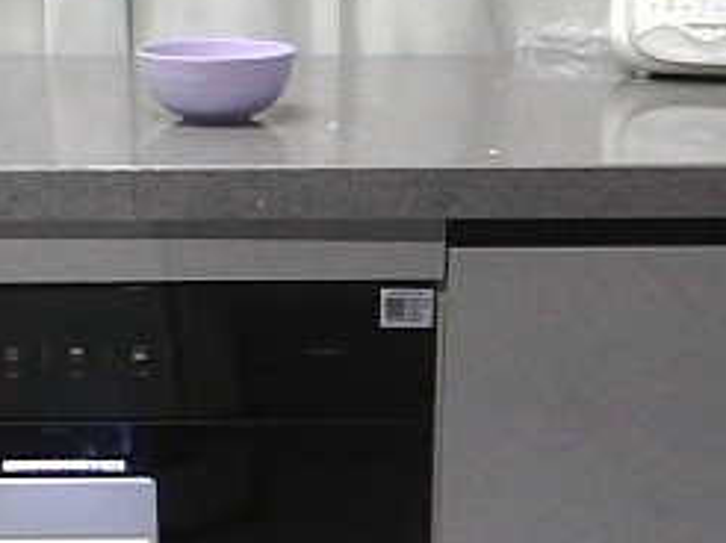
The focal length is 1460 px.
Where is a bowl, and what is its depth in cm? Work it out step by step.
Position in the image: (216, 78)
Edges: (146, 82), (287, 82)
Apparent size = 287 - 146 = 141 px
Physical size ~ 11.4 cm
Distance = focal length * physical size / apparent size = 1460 * 11.4 / 141 = 118.0 cm
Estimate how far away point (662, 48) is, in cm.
139.8
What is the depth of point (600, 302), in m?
1.079
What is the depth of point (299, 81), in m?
1.432
